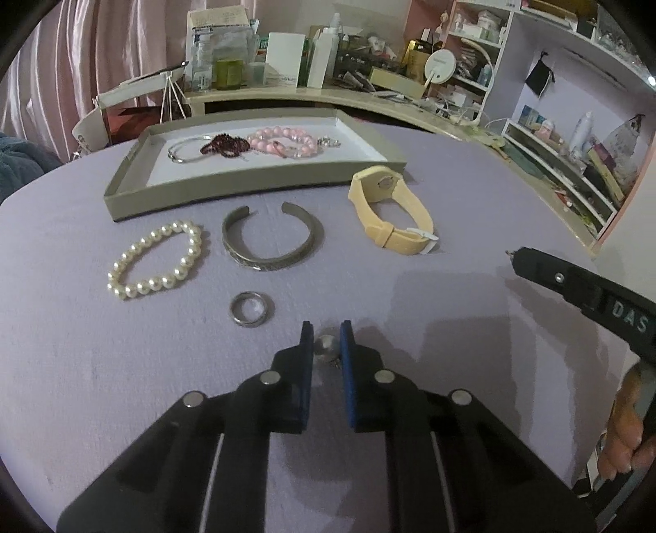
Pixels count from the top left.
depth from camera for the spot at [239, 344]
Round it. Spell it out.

twelve centimetres

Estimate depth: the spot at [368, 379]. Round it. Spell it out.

seven centimetres

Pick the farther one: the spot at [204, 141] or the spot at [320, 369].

the spot at [204, 141]

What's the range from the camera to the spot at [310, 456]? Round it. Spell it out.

nine centimetres

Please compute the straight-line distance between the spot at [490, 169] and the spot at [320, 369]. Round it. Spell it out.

fifty centimetres

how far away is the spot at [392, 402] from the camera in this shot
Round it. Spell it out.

six centimetres

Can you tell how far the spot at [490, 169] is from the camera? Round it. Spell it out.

forty centimetres

